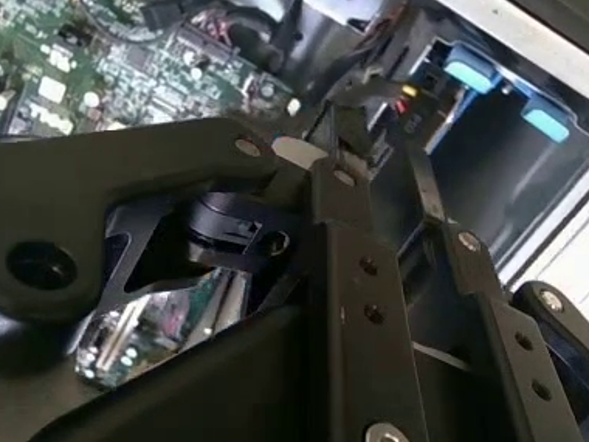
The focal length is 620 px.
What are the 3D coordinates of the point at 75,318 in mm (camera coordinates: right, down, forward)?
(-23, 10, 68)

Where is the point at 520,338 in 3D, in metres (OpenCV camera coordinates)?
(0.034, 0.018, 0.090)

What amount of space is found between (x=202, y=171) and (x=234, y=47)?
0.25 m

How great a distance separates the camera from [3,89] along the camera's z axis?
35.9 cm

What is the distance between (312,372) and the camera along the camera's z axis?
76 mm

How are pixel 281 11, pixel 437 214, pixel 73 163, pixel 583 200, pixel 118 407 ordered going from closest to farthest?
pixel 118 407
pixel 73 163
pixel 437 214
pixel 583 200
pixel 281 11

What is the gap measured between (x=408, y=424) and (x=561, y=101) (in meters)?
0.16

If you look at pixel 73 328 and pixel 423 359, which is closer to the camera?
pixel 73 328

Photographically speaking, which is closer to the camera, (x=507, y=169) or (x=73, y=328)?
(x=73, y=328)

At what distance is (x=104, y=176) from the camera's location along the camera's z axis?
87 mm

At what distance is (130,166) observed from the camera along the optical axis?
0.301 ft

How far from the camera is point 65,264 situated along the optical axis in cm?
7.3

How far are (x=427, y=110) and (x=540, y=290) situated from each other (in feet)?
0.32

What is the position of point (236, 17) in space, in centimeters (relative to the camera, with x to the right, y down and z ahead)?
(-3.0, -10.7, 31.9)

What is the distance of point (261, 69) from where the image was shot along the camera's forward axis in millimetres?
343

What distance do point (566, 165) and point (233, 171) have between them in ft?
0.52

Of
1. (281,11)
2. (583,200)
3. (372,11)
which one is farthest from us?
(281,11)

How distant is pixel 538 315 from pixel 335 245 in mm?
42

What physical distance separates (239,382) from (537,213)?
0.578 feet

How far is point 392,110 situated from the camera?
8.21 inches

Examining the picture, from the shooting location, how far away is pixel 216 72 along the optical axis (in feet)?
1.13

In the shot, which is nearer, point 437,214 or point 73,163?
point 73,163

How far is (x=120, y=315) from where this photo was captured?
43.1cm
